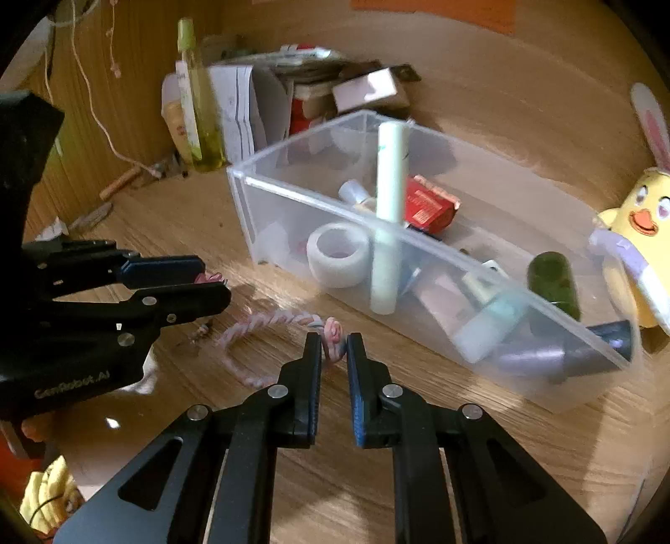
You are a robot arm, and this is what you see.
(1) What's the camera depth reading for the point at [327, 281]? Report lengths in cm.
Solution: Approximately 16.1cm.
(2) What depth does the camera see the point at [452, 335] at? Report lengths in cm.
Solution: Approximately 12.3cm.
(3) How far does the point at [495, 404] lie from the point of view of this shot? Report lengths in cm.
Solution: Approximately 11.8cm.
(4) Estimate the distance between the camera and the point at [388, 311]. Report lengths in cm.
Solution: Approximately 14.3cm.
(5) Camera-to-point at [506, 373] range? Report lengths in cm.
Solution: Approximately 11.5cm.
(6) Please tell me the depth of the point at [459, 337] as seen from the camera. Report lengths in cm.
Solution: Approximately 12.0cm.
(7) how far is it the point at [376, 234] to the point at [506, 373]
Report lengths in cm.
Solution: Approximately 10.9cm.
